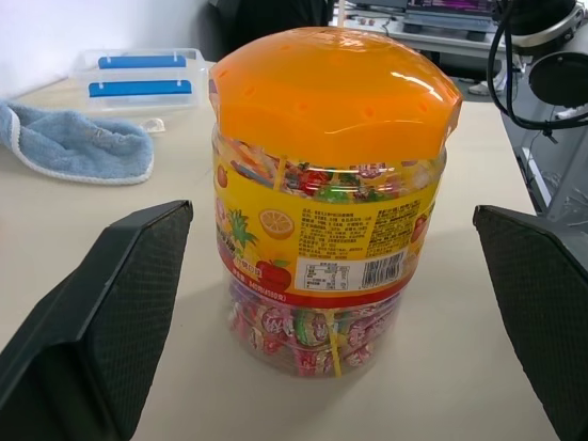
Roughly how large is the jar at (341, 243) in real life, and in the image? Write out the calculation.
Real span ≈ 19.3 cm
Opposite edges: (332, 27), (347, 370)
Span in pixels = √((347 − 332)² + (370 − 27)²) = 343 px
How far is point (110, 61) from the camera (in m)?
0.669
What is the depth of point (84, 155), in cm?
46.3
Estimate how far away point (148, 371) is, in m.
0.073
